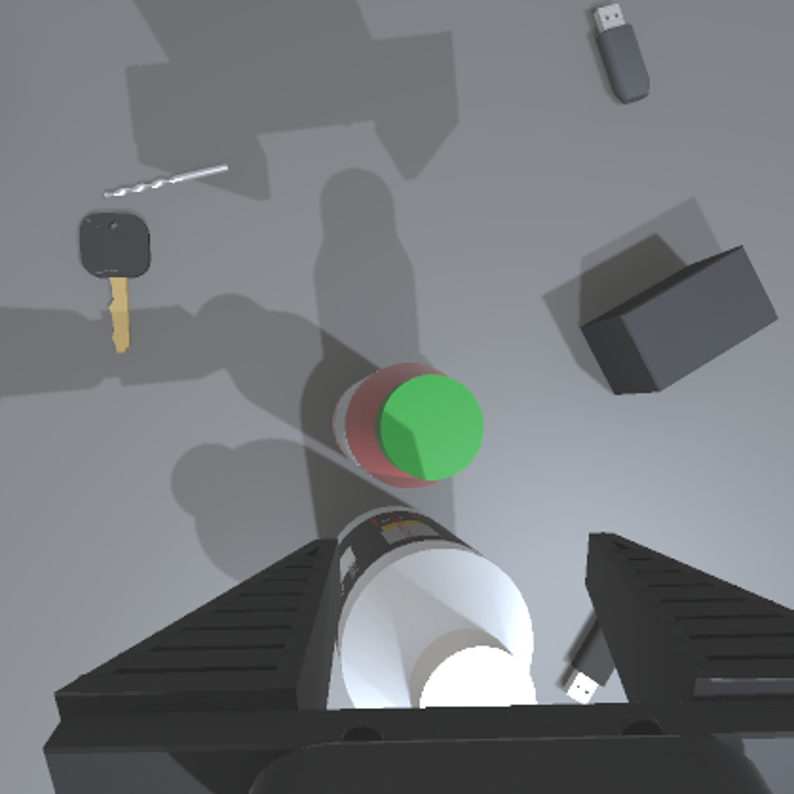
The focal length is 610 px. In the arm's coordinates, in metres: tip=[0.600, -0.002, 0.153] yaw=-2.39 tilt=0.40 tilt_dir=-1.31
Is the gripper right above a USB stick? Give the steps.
USB stick: pixel (589, 665)
Where the gripper would land: (371, 483)
Offset right in the image ~ 0.101 m
Offset up in the image ~ -0.089 m
Image right, in the arm's axes = (cos(yaw), sin(yaw)) = (cos(-2.39), sin(-2.39)) = (-0.731, -0.683)
Image up, in the arm's axes = (-sin(yaw), cos(yaw)) = (0.683, -0.731)
Move = offset right * image right + offset up * image up = 0.101 * (-0.731, -0.683) + (-0.089) * (0.683, -0.731) = (-0.135, -0.004) m
New position = tip + move = (0.600, -0.002) + (-0.135, -0.004) = (0.465, -0.006) m
Distance to move = sqrt((-0.135)**2 + (-0.004)**2) = 0.135 m
Lined up (within 0.02 m)? 0.135 >= 0.02, so no
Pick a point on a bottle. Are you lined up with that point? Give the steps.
Bottle: pixel (428, 618)
Where the gripper would land: (371, 483)
Offset right in the image ~ 0.002 m
Offset up in the image ~ -0.025 m
Image right, in the arm's axes = (cos(yaw), sin(yaw)) = (cos(-2.39), sin(-2.39)) = (-0.731, -0.683)
Image up, in the arm's axes = (-sin(yaw), cos(yaw)) = (0.683, -0.731)
Move = offset right * image right + offset up * image up = 0.002 * (-0.731, -0.683) + (-0.025) * (0.683, -0.731) = (-0.019, 0.017) m
New position = tip + move = (0.600, -0.002) + (-0.019, 0.017) = (0.581, 0.015) m
Distance to move = sqrt((-0.019)**2 + 0.017**2) = 0.025 m
Lined up (within 0.02 m)? 0.025 >= 0.02, so no
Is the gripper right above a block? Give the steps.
Block: pixel (679, 323)
Where the gripper would land: (371, 483)
Offset right in the image ~ 0.132 m
Offset up in the image ~ 0.068 m
Image right, in the arm's axes = (cos(yaw), sin(yaw)) = (cos(-2.39), sin(-2.39)) = (-0.731, -0.683)
Image up, in the arm's axes = (-sin(yaw), cos(yaw)) = (0.683, -0.731)
Move = offset right * image right + offset up * image up = 0.132 * (-0.731, -0.683) + 0.068 * (0.683, -0.731) = (-0.050, -0.140) m
New position = tip + move = (0.600, -0.002) + (-0.050, -0.140) = (0.550, -0.142) m
Distance to move = sqrt((-0.050)**2 + (-0.140)**2) = 0.149 m
Lined up (within 0.02 m)? 0.149 >= 0.02, so no
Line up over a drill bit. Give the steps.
Drill bit: pixel (173, 179)
Where the gripper would land: (371, 483)
Offset right in the image ~ -0.082 m
Offset up in the image ~ 0.134 m
Image right, in the arm's axes = (cos(yaw), sin(yaw)) = (cos(-2.39), sin(-2.39)) = (-0.731, -0.683)
Image up, in the arm's axes = (-sin(yaw), cos(yaw)) = (0.683, -0.731)
Move = offset right * image right + offset up * image up = -0.082 * (-0.731, -0.683) + 0.134 * (0.683, -0.731) = (0.151, -0.042) m
New position = tip + move = (0.600, -0.002) + (0.151, -0.042) = (0.751, -0.044) m
Distance to move = sqrt(0.151**2 + (-0.042)**2) = 0.157 m
Lined up before the move (within 0.02 m)? 0.157 >= 0.02, so no
